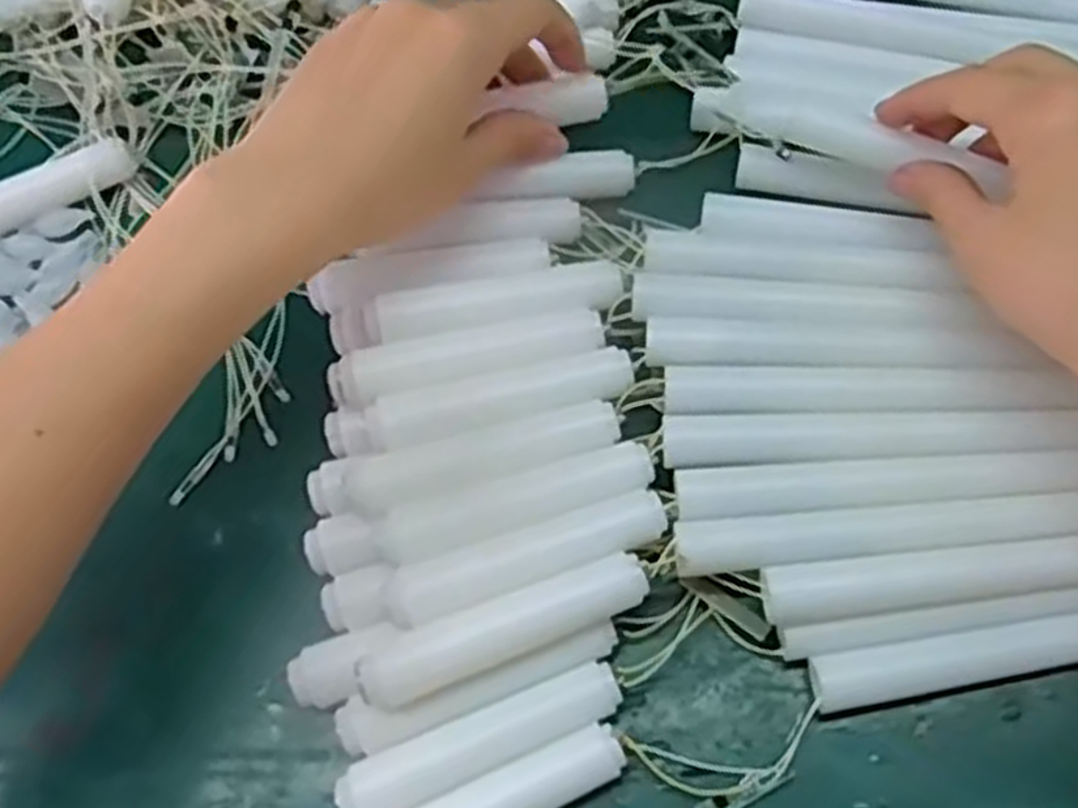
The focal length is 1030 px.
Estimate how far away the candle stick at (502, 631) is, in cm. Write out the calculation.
Opposite edges: (360, 690), (642, 568)
Real span ≈ 9.5 cm
Span in pixels = √((642 − 360)² + (690 − 568)²) = 307 px
Distance = focal length × real span / span in pixels = 1030 × 9.5 / 307 = 31.9 cm
